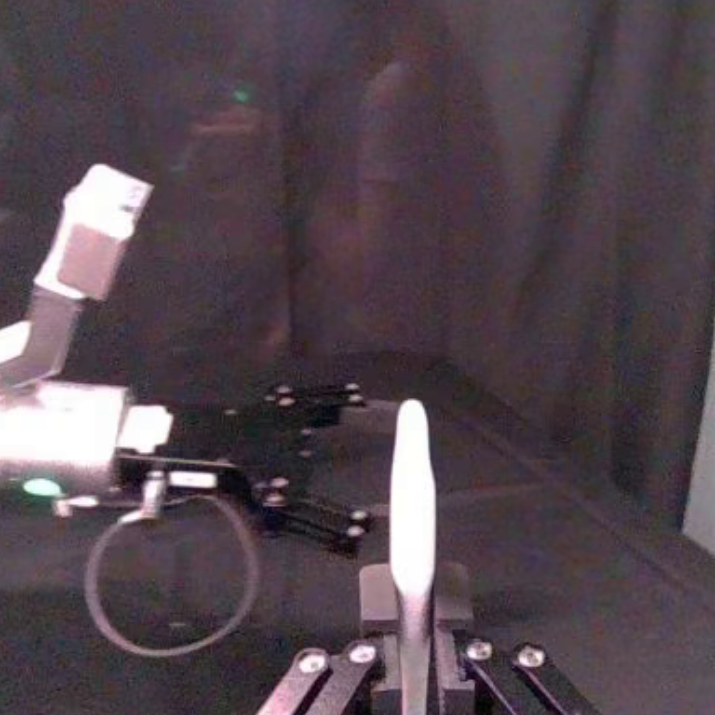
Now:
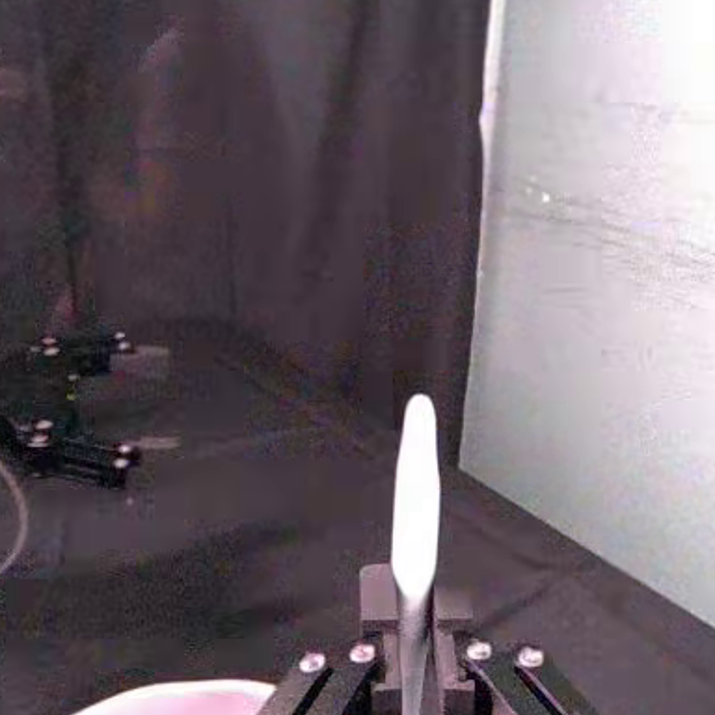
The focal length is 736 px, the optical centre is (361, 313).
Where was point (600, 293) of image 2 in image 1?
out of view
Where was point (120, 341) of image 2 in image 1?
[351, 393]
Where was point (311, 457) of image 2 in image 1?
[538, 521]
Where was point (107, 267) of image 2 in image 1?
[323, 298]
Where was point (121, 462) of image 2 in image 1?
[355, 530]
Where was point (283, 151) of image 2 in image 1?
[505, 183]
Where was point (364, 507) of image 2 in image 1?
[601, 589]
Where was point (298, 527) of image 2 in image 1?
[529, 606]
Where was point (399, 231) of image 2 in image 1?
[628, 269]
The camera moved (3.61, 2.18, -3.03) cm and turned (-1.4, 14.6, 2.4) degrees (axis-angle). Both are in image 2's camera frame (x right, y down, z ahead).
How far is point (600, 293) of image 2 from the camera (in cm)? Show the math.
In image 1: out of view, so can't triangulate
Depth by eye ≈ 83.1 cm
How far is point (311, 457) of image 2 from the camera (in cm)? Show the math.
In image 1: (538, 521)
Lens distortion: small
Without the rotation = (538, 521) rotated by (1.4, -14.6, -2.4) degrees = (355, 492)
Parallax in x = 355 − 311 = 44 px
Pixels from centre = 355 − 361 = -6 px
Depth = (focal length × move right − pixels from centre × move ahead) ÷ parallax = (736 × 3.61 − (-6) × (-3.03)) ÷ 44 = (2656.96 − 18.18) ÷ 44 = 2638.78 ÷ 44 = 60.0 cm
